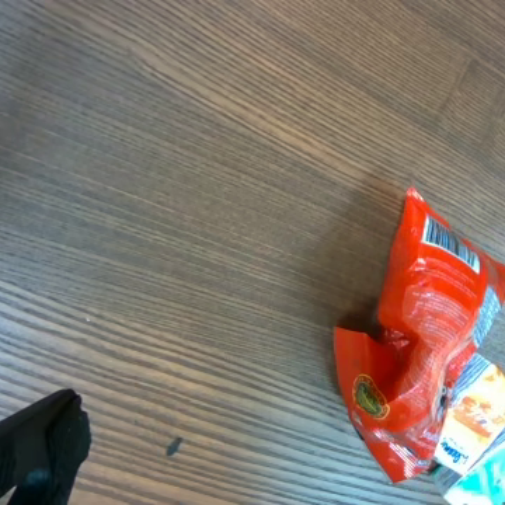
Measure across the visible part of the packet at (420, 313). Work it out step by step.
Real size: about 13.4 cm
Edges: (363, 440), (456, 236)
Size in the image = sqrt((456 - 363)^2 + (440 - 236)^2) = 224 px
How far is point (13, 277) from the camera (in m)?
0.22
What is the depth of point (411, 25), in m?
0.25
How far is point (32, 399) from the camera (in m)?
0.24
